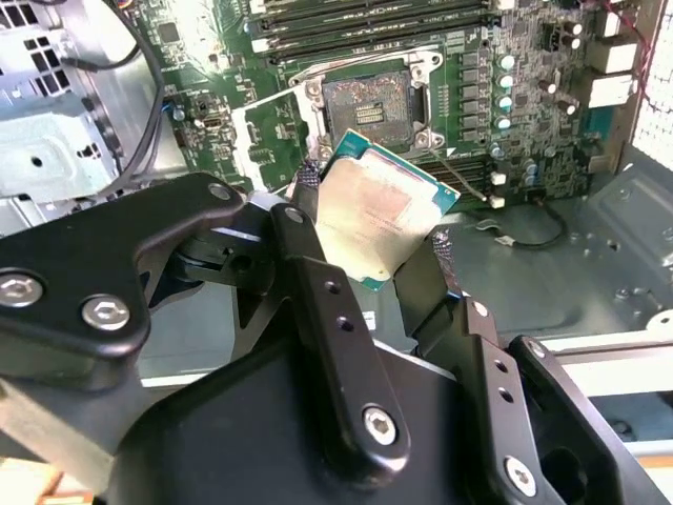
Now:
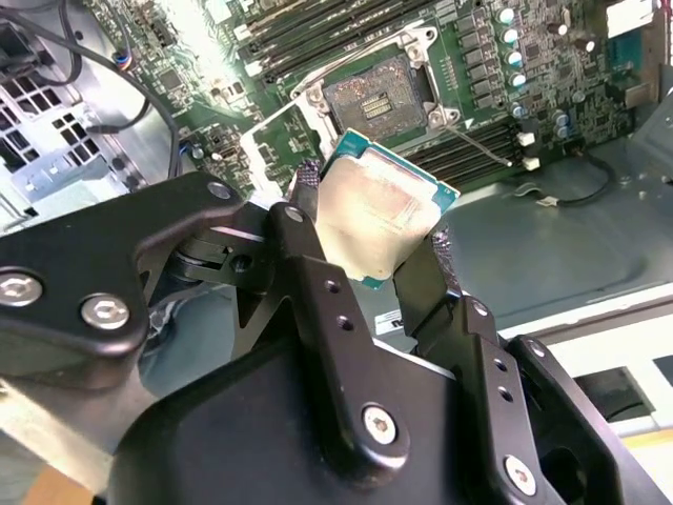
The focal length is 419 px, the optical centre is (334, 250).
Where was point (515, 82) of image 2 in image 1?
[500, 124]
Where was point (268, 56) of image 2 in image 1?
[277, 37]
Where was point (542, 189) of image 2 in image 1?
[501, 228]
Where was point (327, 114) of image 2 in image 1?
[321, 109]
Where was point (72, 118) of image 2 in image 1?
[46, 42]
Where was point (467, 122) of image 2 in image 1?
[448, 150]
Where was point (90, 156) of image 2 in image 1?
[59, 88]
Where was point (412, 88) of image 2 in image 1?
[407, 106]
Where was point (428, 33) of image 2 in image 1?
[434, 58]
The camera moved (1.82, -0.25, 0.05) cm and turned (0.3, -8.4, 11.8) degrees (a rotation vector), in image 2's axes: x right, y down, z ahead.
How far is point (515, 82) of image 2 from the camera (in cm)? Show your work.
Same point in image 1: (500, 124)
Lens distortion: small
Without the rotation = (500, 124) rotated by (-0.3, 8.4, -11.8) degrees = (543, 78)
Disparity in x = 543 - 515 = 28 px
Pixels from centre = 543 - 334 = 209 px
Depth = (focal length × move right - pixels from centre × move ahead) / disparity = (419 × 1.82 - 209 × 0.05) / 28 = (762.58 - 10.45) / 28 = 752.13 / 28 = 26.9 cm
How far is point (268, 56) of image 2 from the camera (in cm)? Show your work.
Same point in image 1: (277, 37)
Lens distortion: small
Without the rotation = (277, 37) rotated by (-0.3, 8.4, -11.8) degrees = (297, 53)
Disparity in x = 297 - 268 = 29 px
Pixels from centre = 297 - 334 = -37 px
Depth = (focal length × move right - pixels from centre × move ahead) / disparity = (419 × 1.82 - (-37) × 0.05) / 29 = (762.58 - (-1.85)) / 29 = 764.43 / 29 = 26.4 cm
